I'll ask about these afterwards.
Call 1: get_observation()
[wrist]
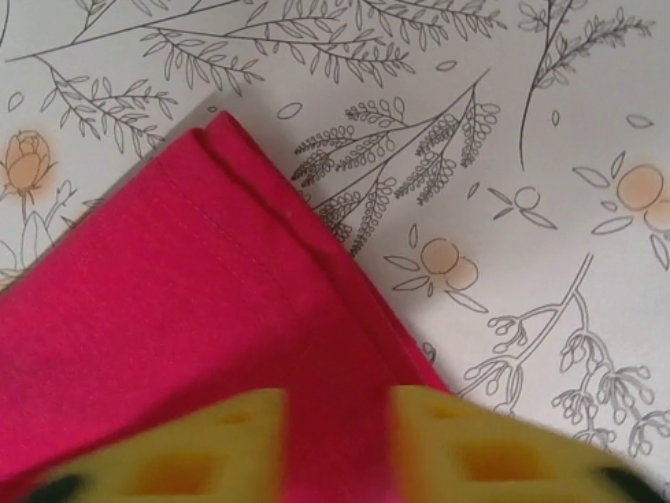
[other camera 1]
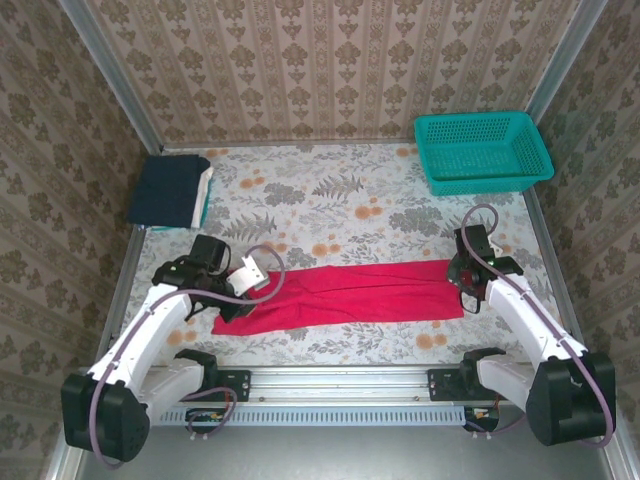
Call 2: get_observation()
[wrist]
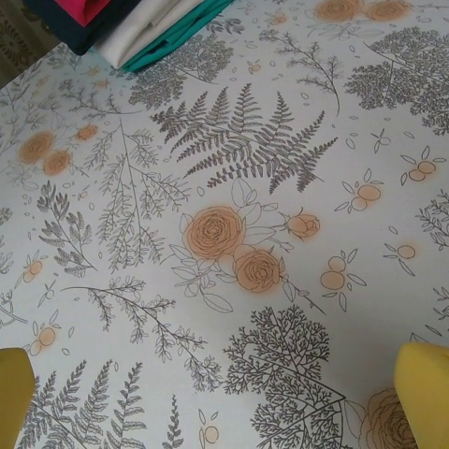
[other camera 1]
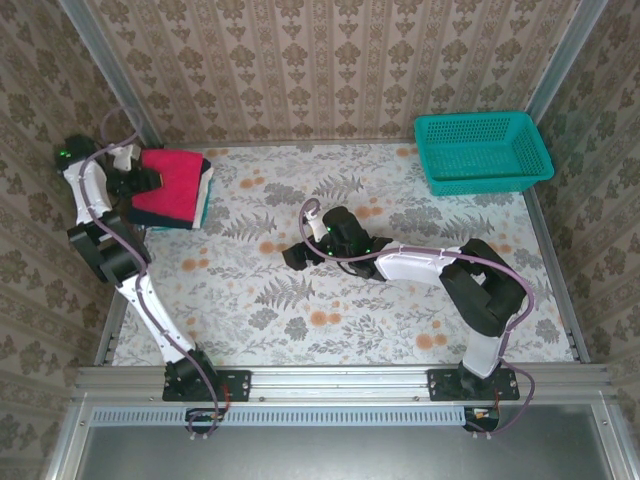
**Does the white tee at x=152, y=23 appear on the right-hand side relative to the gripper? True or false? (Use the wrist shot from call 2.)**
False

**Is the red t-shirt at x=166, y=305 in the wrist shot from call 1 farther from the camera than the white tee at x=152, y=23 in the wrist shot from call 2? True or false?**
False

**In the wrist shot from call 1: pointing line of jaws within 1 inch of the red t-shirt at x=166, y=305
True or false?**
False

